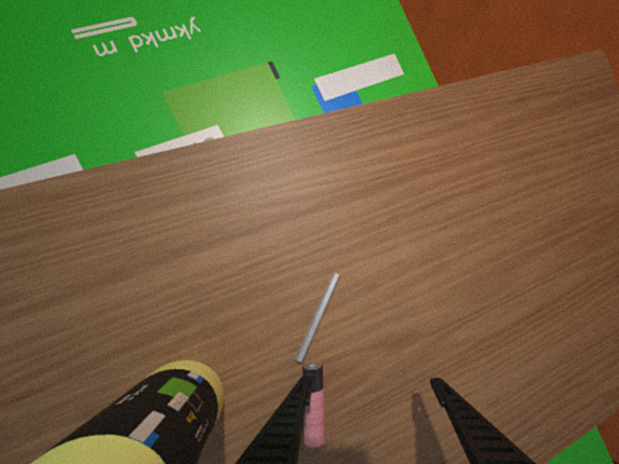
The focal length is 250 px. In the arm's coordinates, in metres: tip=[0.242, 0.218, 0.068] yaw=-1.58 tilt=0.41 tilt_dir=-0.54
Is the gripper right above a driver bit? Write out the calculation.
Driver bit: pixel (317, 317)
Where the gripper would land: (356, 362)
Error right in the image: about -0.030 m
Error up in the image: about 0.034 m
Image right, in the arm's axes = (cos(yaw), sin(yaw)) = (cos(-1.58), sin(-1.58)) = (-0.009, -1.000)
Image up, in the arm's axes = (-sin(yaw), cos(yaw)) = (1.000, -0.009)
Move = error right * image right + error up * image up = -0.030 * (-0.009, -1.000) + 0.034 * (1.000, -0.009) = (0.034, 0.030) m
New position = tip + move = (0.242, 0.218) + (0.034, 0.030) = (0.276, 0.248) m
Distance to move = sqrt(0.034^2 + 0.030^2) = 0.045 m
Lined up (within 0.02 m)? 0.045 >= 0.02, so no
